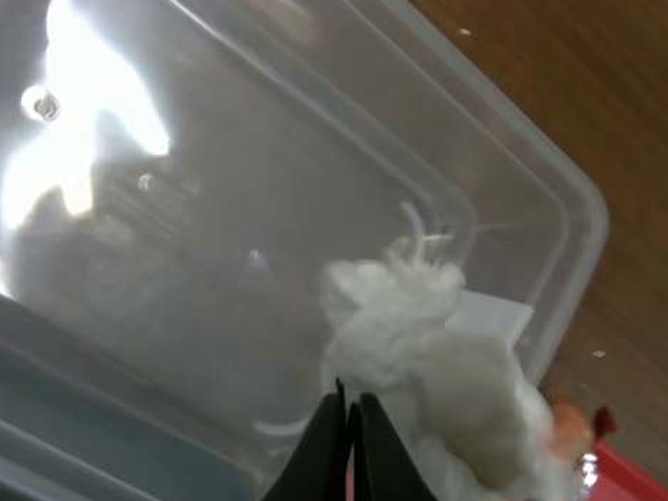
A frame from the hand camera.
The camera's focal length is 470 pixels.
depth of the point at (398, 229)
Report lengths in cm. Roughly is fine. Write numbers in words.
twenty-seven centimetres
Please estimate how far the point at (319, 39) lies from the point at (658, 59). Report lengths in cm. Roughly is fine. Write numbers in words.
twenty-seven centimetres
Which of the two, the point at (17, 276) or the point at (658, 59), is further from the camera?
the point at (658, 59)
